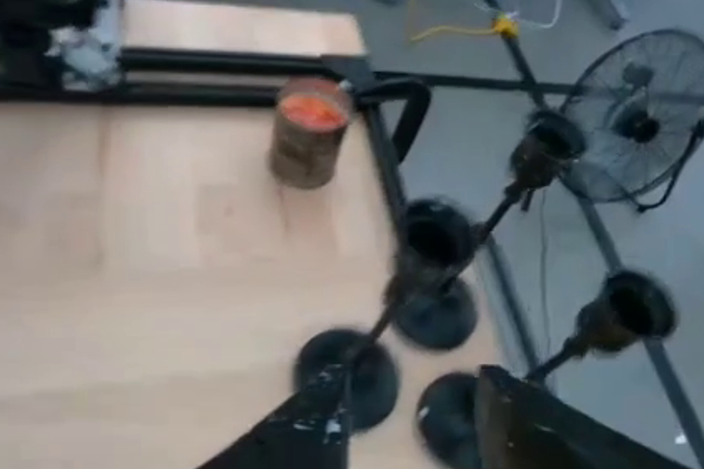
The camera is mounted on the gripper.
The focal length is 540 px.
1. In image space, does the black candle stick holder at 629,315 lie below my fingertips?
No
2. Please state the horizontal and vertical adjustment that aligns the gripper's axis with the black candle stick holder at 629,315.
Right: 9.7 cm / down: 2.7 cm
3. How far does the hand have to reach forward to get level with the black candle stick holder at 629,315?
Around 10.1 cm
